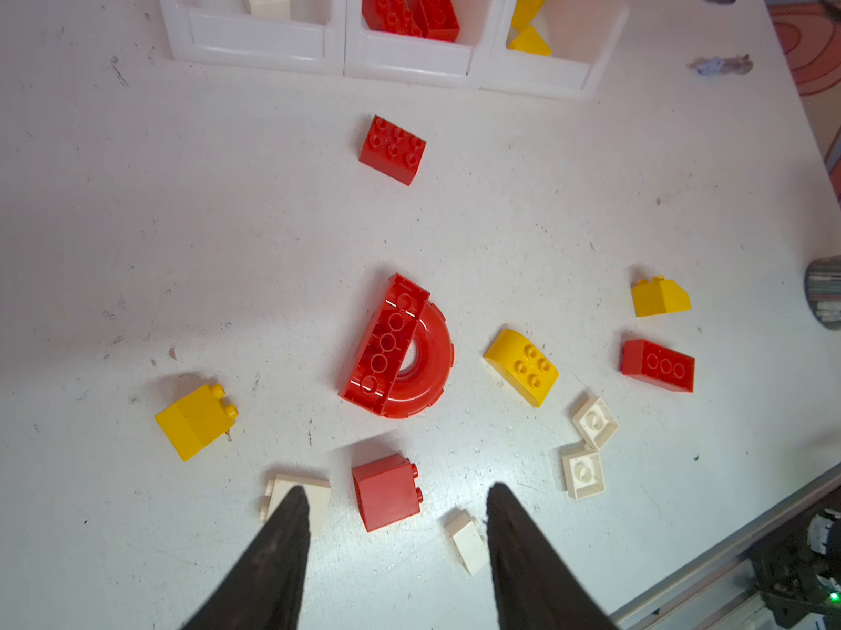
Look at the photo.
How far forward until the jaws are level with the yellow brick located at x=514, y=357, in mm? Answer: approximately 181 millimeters
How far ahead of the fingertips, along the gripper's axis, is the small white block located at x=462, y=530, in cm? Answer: approximately 10.4 centimeters
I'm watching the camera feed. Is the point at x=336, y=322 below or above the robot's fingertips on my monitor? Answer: above
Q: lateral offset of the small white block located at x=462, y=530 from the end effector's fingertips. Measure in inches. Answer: right by 2.1 inches
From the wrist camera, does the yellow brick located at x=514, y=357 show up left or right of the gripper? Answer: right
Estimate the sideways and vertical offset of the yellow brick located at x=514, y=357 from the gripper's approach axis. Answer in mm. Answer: right by 101 millimeters; down by 77 millimeters
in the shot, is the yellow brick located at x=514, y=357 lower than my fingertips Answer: no
